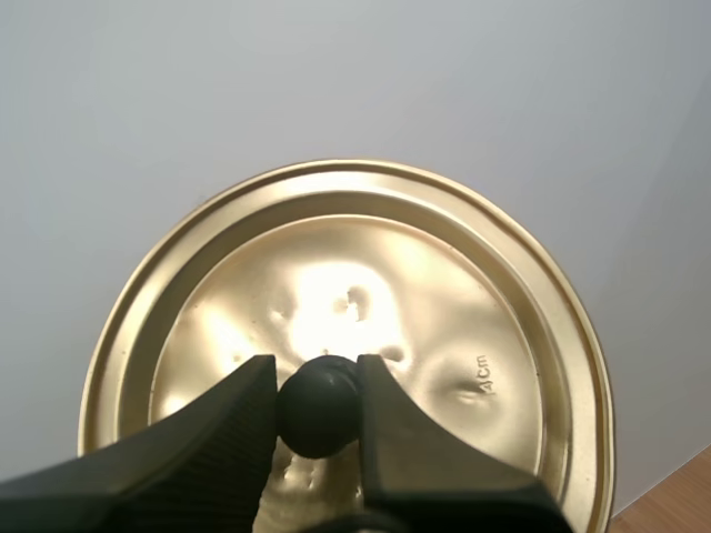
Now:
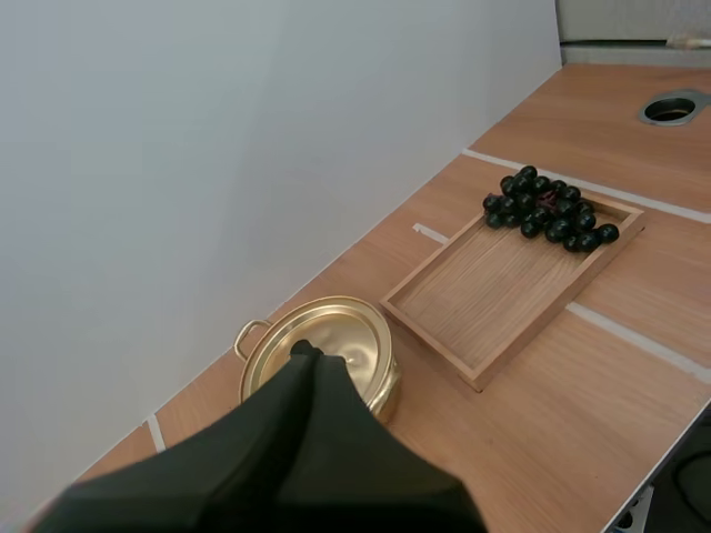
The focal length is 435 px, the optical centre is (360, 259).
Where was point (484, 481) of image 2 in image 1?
out of view
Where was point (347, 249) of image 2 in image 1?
[626, 505]
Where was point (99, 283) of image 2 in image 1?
out of view
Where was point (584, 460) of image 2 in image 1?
out of view
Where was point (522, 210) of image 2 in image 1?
out of view
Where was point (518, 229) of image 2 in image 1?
out of view
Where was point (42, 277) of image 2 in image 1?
out of view
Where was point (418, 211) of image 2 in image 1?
out of view
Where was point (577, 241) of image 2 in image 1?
out of view
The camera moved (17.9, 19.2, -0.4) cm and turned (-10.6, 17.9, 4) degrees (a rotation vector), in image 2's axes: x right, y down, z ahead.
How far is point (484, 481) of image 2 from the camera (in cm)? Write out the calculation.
Same point in image 1: out of view, so can't triangulate
Estimated depth ≈ 36.5 cm
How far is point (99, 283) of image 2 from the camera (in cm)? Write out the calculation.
Same point in image 1: out of view, so can't triangulate
Estimated depth ≈ 48.0 cm
